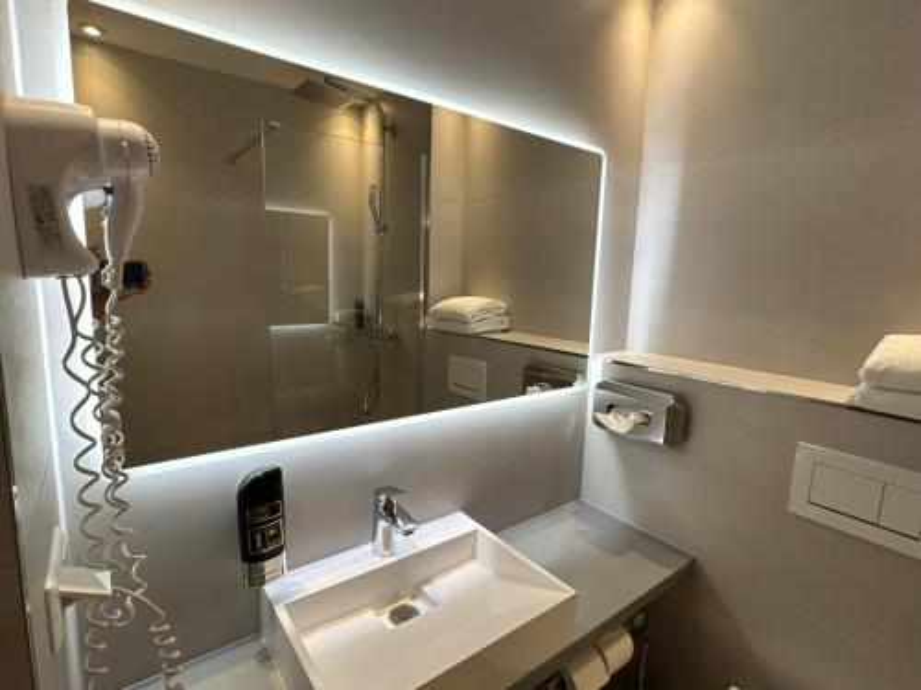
Prompt: Nearer to camera: the black amenity bottle located at <262, 525>, or the spot at <894, 170>? Format: JSON
Response: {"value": "black amenity bottle located at <262, 525>"}

Prompt: depth from camera for the spot at <290, 4>
Measure in cm. Format: JSON
Response: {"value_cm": 90.2}

Prompt: Need depth of the spot at <479, 208> from the camera. Measure in cm. Format: JSON
Response: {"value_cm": 128.3}

Prompt: At what distance from the camera does the spot at <501, 470> appear? Measure in cm. Format: JSON
Response: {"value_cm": 131.2}

